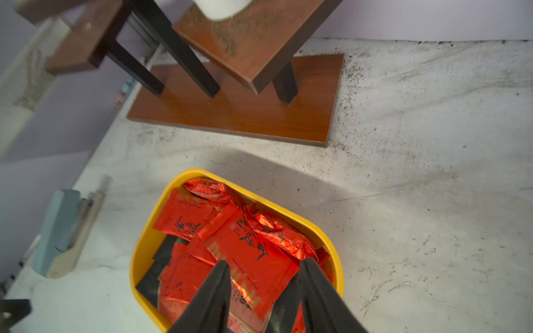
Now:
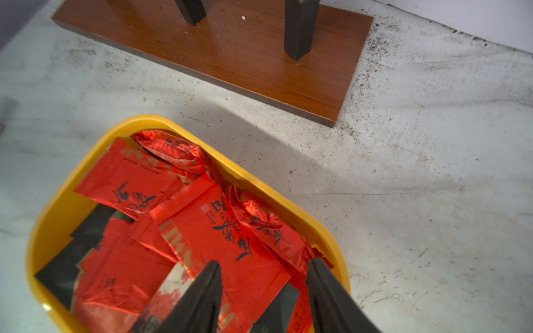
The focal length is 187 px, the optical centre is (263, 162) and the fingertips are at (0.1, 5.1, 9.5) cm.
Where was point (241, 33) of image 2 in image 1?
[245, 94]
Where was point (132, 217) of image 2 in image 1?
[187, 240]
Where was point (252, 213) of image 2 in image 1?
[262, 223]
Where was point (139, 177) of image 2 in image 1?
[189, 212]
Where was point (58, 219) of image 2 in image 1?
[144, 248]
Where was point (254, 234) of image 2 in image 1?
[268, 239]
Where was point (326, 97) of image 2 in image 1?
[315, 125]
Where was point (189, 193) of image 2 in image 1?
[221, 217]
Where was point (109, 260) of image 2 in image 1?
[177, 270]
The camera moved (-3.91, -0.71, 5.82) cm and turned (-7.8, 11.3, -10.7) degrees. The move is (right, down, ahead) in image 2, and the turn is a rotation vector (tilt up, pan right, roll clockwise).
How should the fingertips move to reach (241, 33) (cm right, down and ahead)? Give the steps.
Same point in image 1: (245, 94)
Lens distortion: small, but non-square pixels can throw off triangulation
Estimated depth ≈ 25.4 cm
Right of the camera ≈ -3.0 cm
Down from the camera ≈ -16.3 cm
Offset = (right, down, depth) − fingertips = (-3.0, -16.3, 25.4) − (0.1, 5.1, 9.5) = (-3.1, -21.4, 15.9) cm
Is that point where the fingertips would close? no
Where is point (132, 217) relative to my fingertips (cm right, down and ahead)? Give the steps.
Same point in image 1: (187, 240)
Lens distortion: small, but non-square pixels can throw off triangulation
Estimated depth ≈ 15.5 cm
Right of the camera ≈ -10.9 cm
Down from the camera ≈ 4.2 cm
Offset = (right, down, depth) − fingertips = (-10.9, 4.2, 15.5) − (0.1, 5.1, 9.5) = (-11.0, -0.9, 6.0) cm
Is that point where the fingertips would close? no
